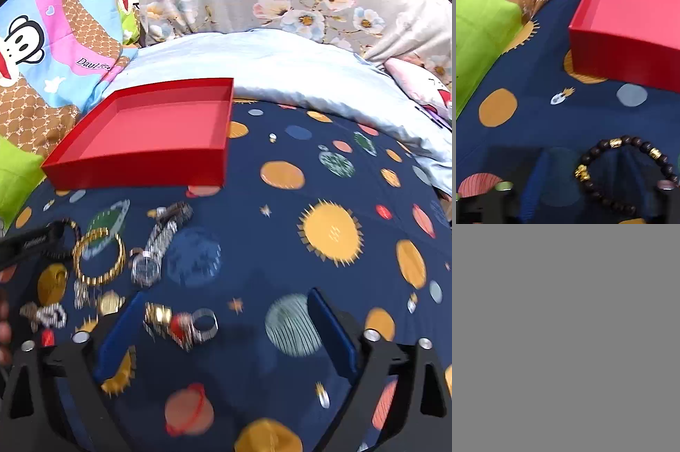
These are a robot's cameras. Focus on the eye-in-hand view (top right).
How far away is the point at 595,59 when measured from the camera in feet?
0.440

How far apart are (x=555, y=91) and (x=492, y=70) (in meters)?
0.073

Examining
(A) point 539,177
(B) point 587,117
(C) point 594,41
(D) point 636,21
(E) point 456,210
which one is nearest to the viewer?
(E) point 456,210

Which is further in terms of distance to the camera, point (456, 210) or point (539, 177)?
point (539, 177)

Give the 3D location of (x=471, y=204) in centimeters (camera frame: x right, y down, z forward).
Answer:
(-4.5, 4.3, 7.0)

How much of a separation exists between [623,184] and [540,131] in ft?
0.231

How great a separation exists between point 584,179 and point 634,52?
9.1 centimetres

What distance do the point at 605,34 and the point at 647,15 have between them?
129 millimetres

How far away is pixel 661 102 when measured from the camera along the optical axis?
0.451 ft

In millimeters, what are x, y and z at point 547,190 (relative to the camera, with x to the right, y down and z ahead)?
(-14, 53, 118)

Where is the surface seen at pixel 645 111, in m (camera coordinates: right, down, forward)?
(0.060, 0.000, 0.135)

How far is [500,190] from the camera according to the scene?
0.074 metres

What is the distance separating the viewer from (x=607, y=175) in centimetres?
11.8

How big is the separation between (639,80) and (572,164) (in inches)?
3.32

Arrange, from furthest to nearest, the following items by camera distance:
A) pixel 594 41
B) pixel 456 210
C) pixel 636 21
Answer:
pixel 636 21 → pixel 594 41 → pixel 456 210

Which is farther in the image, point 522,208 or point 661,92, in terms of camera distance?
point 661,92

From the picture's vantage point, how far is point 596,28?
18.1 centimetres

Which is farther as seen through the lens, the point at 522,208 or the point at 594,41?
the point at 594,41

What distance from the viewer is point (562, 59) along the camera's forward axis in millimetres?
168

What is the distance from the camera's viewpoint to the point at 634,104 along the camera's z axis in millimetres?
139

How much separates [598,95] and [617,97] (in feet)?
0.050

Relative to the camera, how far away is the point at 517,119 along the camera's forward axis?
0.472 feet

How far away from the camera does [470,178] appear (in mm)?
124
